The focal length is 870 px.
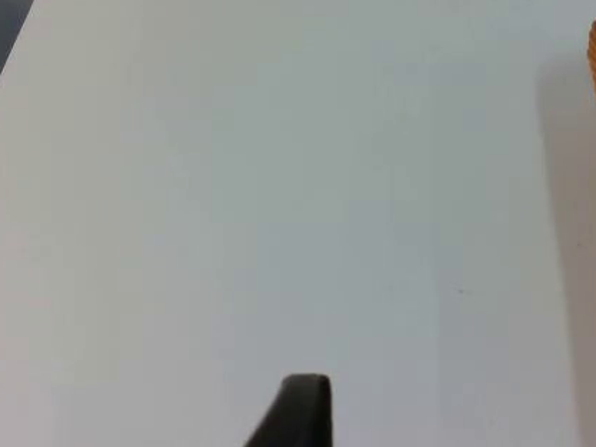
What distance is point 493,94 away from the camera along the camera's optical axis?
1.812 ft

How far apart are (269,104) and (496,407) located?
0.253 m

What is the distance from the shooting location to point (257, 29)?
62.5 centimetres

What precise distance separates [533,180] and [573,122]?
5.5 centimetres

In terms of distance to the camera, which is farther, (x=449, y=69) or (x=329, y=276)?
(x=449, y=69)

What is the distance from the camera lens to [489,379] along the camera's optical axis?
0.430m

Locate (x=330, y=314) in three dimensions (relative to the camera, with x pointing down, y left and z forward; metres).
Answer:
(0.049, -0.017, 0.466)

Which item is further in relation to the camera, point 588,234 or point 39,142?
point 39,142

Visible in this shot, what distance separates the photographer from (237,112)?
57.3cm

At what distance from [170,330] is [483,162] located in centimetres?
20.6

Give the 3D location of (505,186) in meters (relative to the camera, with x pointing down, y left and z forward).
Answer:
(-0.022, -0.121, 0.504)

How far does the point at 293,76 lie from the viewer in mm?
588

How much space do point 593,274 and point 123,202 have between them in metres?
0.276

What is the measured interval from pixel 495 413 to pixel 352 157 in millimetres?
185

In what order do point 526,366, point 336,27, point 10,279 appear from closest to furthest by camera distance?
point 526,366 < point 10,279 < point 336,27

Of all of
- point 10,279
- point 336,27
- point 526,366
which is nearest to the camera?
point 526,366

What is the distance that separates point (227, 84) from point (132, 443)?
25.5 centimetres

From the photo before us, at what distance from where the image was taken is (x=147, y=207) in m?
0.530

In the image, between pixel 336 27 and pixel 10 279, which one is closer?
pixel 10 279

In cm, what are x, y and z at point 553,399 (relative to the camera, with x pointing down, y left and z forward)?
(8.4, -12.3, 41.8)

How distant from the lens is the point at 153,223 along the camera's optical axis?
522 millimetres

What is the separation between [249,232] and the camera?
1.667ft

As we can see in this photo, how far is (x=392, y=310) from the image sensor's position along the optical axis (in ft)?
1.515
